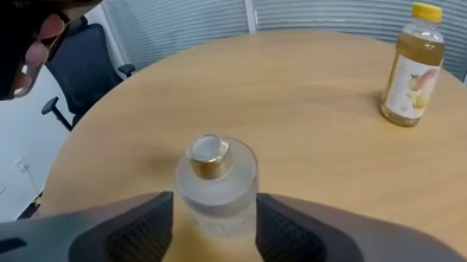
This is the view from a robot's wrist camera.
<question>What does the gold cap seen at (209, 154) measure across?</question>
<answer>About 0.028 m.</answer>
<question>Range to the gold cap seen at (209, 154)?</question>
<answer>About 0.111 m.</answer>
